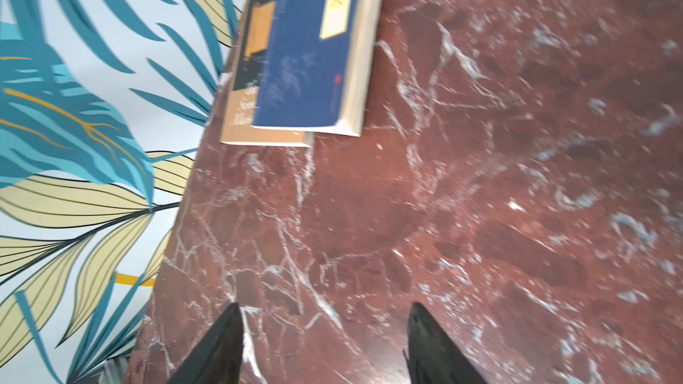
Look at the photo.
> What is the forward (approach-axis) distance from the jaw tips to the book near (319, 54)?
20.7 centimetres
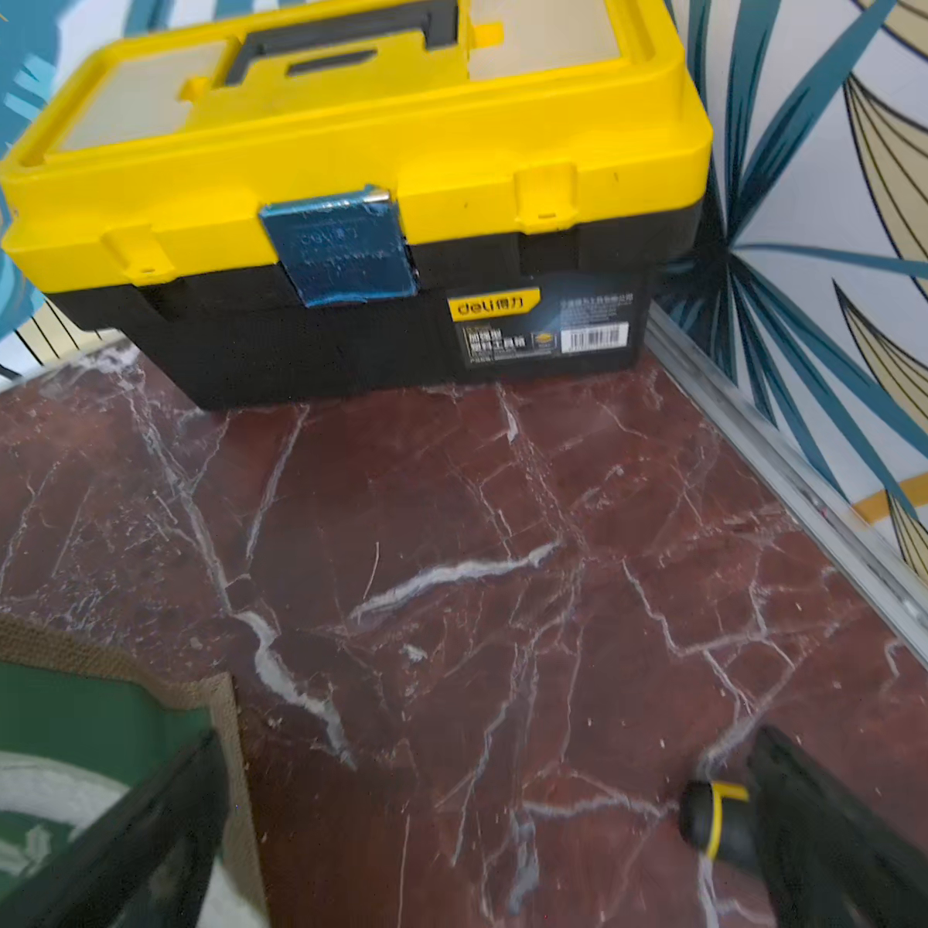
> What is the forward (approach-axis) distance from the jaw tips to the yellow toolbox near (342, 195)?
21.1 centimetres
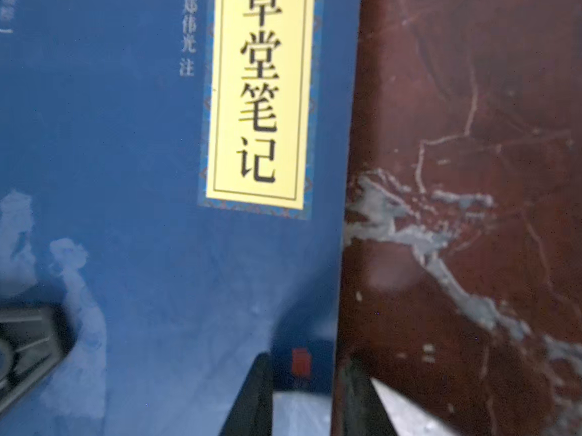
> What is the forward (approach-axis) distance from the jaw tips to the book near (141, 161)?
3.3 centimetres
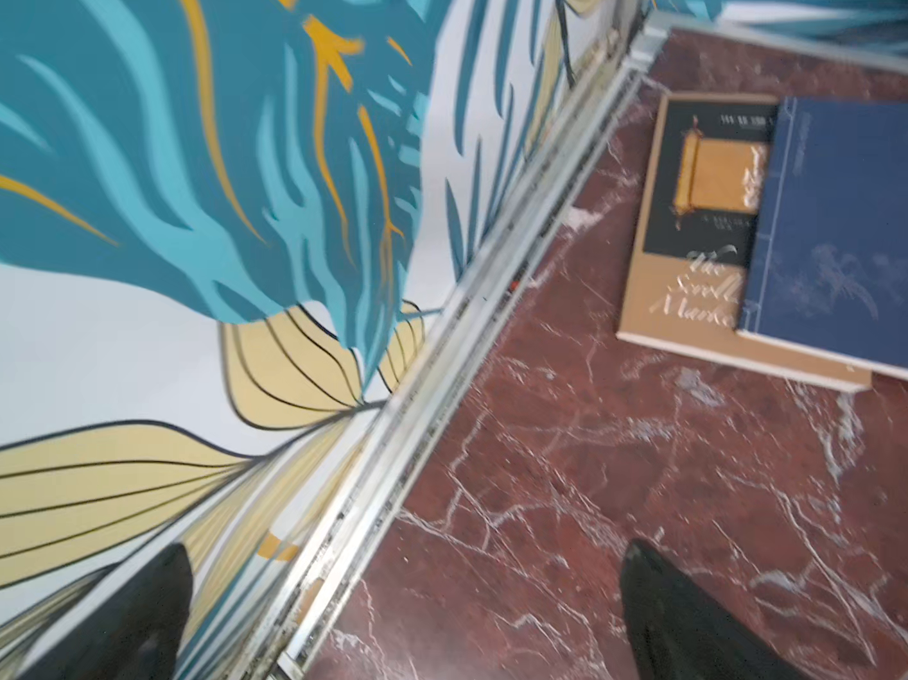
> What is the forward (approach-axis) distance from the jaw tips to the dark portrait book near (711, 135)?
30.8 centimetres
